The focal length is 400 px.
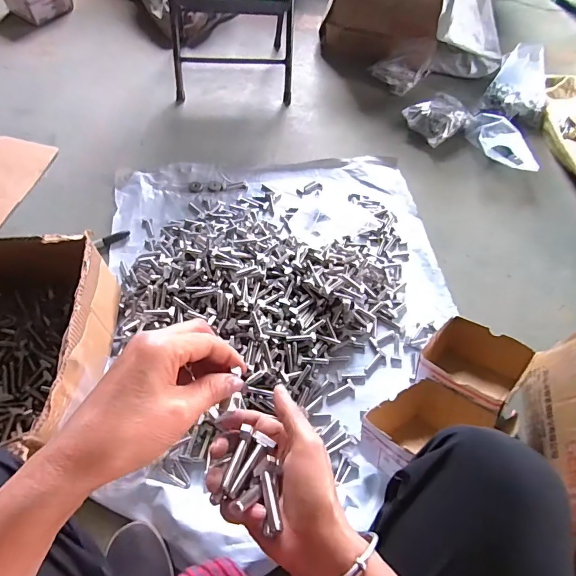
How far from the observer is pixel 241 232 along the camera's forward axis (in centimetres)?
82.0

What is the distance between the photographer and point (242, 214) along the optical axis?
2.941ft

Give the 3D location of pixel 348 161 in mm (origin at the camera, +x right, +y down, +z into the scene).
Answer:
(158, -331, 1044)

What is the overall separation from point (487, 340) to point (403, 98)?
0.873m

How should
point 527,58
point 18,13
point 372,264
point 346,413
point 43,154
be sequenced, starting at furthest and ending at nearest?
point 18,13 → point 527,58 → point 43,154 → point 372,264 → point 346,413

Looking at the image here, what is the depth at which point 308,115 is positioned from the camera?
1148 millimetres

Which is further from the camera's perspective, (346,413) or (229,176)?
(229,176)

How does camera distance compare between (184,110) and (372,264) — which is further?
(184,110)

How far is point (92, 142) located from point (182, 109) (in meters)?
0.262

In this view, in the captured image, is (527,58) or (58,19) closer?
(527,58)

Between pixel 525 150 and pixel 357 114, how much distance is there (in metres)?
0.462

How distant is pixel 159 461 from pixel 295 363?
0.272 meters

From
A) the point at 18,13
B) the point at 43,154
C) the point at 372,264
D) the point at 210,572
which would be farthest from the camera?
the point at 18,13

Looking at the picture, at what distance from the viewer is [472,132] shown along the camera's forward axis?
111.4 cm

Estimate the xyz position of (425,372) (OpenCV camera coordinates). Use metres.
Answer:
(0.236, 0.146, 0.689)

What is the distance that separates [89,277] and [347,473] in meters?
0.518

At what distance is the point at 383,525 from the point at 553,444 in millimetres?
458

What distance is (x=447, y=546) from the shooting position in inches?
11.65

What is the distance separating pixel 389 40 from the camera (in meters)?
1.215

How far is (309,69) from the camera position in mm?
1277

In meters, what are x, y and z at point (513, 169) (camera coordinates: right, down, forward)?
(0.618, -0.326, 1.099)

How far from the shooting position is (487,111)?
112.5cm

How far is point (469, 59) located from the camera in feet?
4.135
